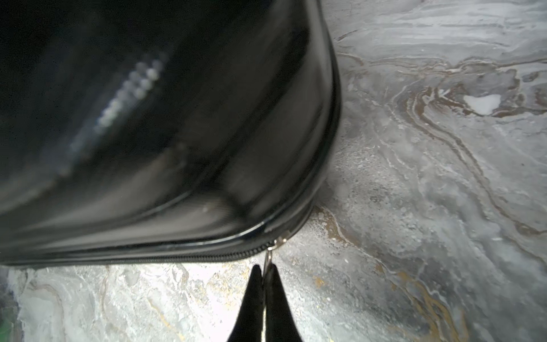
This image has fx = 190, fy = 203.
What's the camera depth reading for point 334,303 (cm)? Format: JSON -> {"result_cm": 15.1}
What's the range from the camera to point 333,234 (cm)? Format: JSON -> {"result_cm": 16.7}
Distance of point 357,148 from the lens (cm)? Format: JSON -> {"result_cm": 18.4}
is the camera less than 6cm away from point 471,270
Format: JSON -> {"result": false}
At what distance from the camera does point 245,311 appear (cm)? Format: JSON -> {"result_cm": 6.7}
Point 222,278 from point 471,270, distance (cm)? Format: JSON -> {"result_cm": 19.9}
